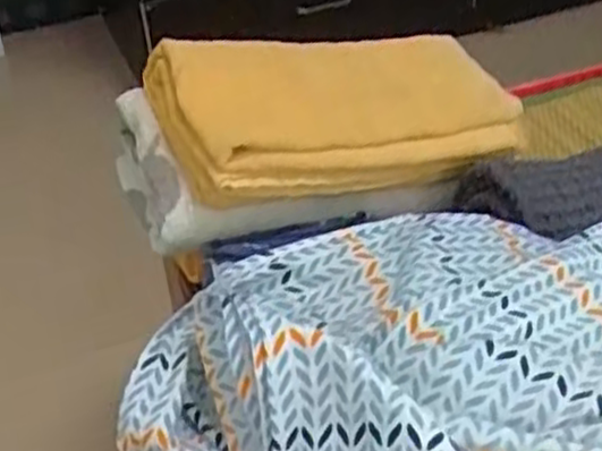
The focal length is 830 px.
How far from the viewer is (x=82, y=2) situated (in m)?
2.264

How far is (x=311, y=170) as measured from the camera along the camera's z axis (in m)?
0.638

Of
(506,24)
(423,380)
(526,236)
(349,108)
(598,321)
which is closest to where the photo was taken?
(423,380)

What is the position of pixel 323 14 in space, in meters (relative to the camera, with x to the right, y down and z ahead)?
(0.051, -0.478, 1.880)

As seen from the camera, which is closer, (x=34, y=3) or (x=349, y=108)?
(x=349, y=108)

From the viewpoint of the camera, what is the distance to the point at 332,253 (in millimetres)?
570

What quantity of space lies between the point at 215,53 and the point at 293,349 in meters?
0.306

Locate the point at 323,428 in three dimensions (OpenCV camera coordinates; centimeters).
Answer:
(1.2, 11.0, 44.9)

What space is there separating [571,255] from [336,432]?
0.211 m

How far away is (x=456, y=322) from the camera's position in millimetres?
480

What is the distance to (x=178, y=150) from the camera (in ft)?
2.073

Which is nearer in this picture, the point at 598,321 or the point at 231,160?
the point at 598,321

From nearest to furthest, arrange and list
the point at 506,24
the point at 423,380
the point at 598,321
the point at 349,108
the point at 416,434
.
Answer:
the point at 416,434 < the point at 423,380 < the point at 598,321 < the point at 349,108 < the point at 506,24

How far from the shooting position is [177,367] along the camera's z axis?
530mm

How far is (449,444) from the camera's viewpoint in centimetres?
41.2

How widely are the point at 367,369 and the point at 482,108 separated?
39.6cm

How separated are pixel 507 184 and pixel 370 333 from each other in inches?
9.07

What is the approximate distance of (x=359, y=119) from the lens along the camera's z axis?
724mm

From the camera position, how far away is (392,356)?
47.5 centimetres

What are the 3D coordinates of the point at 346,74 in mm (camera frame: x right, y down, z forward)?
(40, -134, 734)

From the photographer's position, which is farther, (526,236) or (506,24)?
(506,24)

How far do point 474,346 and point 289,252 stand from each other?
0.159 m

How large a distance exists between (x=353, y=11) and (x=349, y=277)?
1.455 meters
